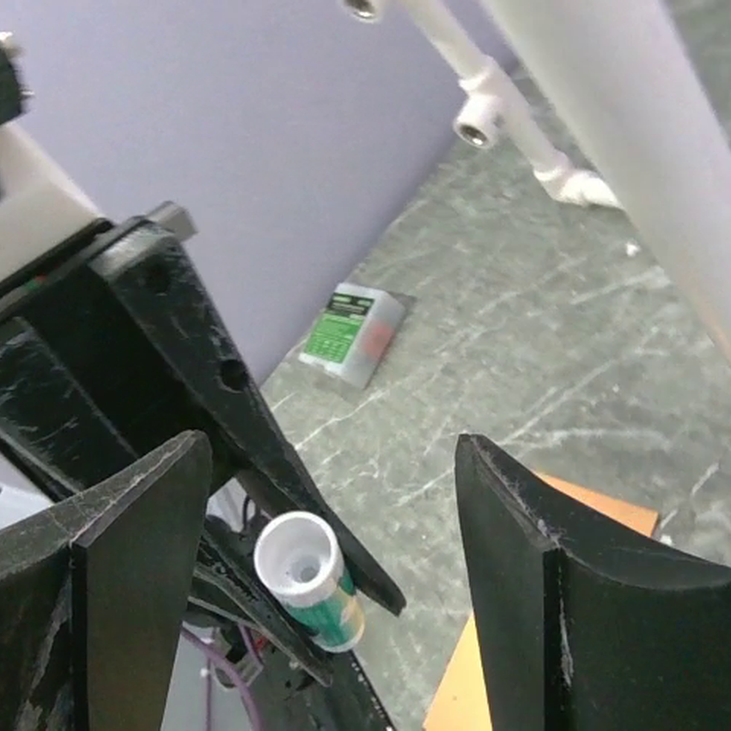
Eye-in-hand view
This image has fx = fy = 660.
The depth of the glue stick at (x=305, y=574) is 17 cm.
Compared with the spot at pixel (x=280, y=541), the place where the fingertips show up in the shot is higher.
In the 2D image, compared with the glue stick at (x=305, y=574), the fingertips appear higher.
